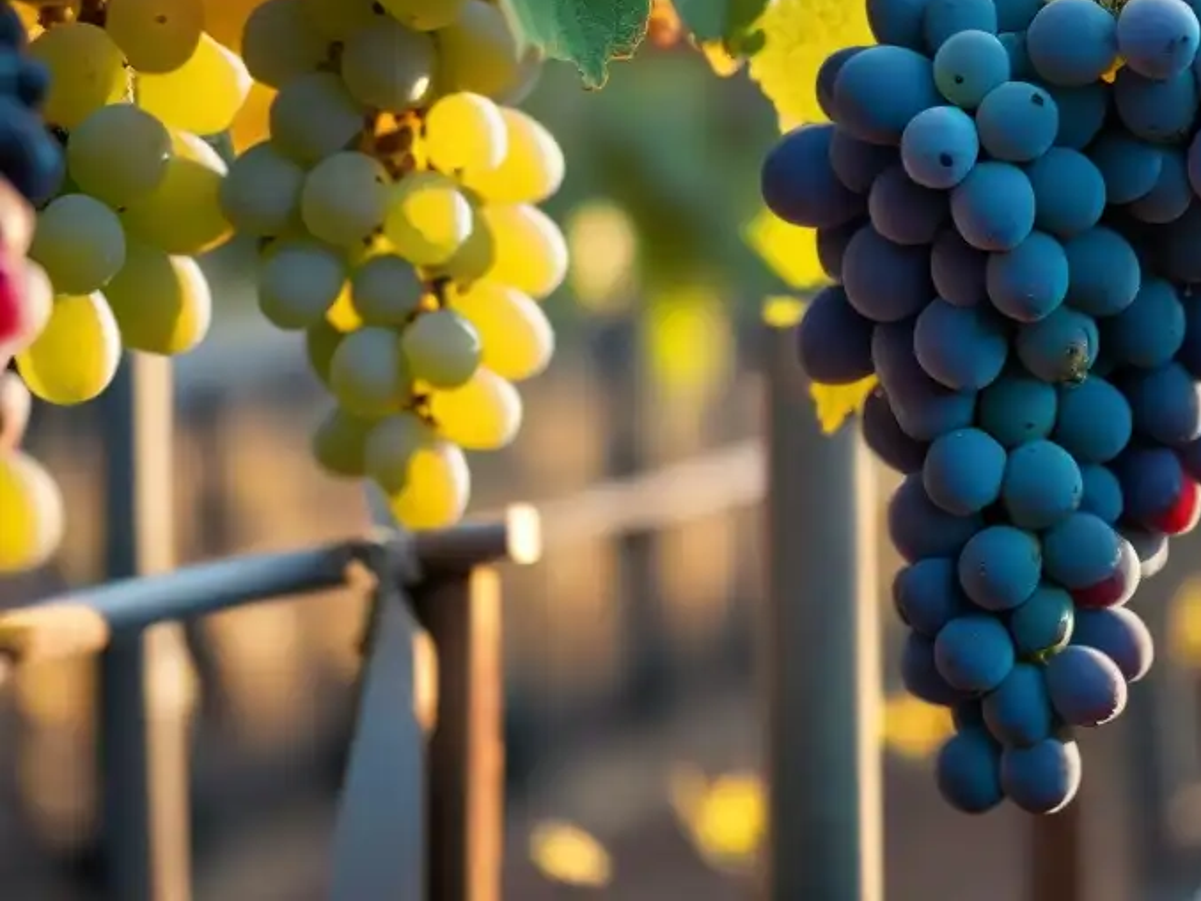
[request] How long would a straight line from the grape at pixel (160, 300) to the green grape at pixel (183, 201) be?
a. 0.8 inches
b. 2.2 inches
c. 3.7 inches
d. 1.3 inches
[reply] a. 0.8 inches
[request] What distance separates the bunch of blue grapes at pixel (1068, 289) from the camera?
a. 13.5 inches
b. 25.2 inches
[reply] b. 25.2 inches
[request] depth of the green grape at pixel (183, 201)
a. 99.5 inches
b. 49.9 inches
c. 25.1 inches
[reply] c. 25.1 inches
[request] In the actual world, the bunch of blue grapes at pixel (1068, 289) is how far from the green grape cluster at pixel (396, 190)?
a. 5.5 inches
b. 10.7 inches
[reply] a. 5.5 inches
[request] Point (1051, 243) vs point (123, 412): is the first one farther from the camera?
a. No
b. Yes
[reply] a. No
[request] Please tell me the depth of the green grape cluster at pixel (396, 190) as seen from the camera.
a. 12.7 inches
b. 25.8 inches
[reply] b. 25.8 inches
